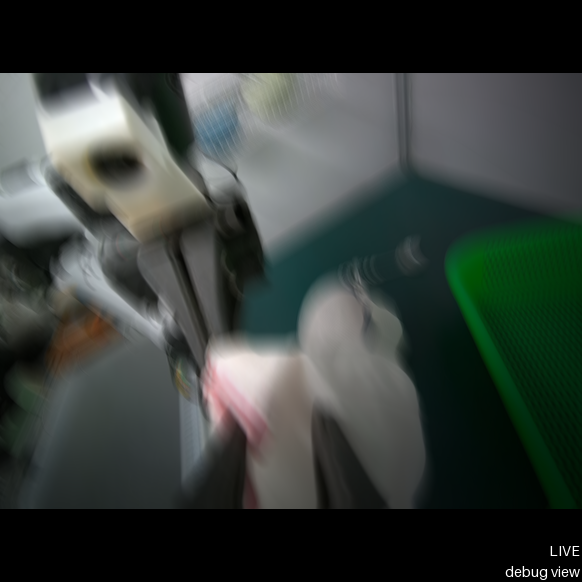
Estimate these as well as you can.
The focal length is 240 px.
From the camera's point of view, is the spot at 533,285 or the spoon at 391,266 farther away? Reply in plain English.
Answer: Looking at the spoon at 391,266 and the spot at 533,285, the one further back is the spoon at 391,266.
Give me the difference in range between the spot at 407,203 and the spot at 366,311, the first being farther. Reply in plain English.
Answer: The depth of the spot at 407,203 exceeds that of the spot at 366,311 by 32.8 centimeters.
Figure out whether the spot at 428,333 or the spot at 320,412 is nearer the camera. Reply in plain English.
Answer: When the spot at 320,412 and the spot at 428,333 are compared by distance to the camera, the closer is the spot at 320,412.
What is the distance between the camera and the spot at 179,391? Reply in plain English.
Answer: In camera coordinates, the spot at 179,391 has a depth of 53.7 centimeters.
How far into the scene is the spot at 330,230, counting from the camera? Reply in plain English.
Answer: The distance from the camera to the spot at 330,230 is 74.4 centimeters.
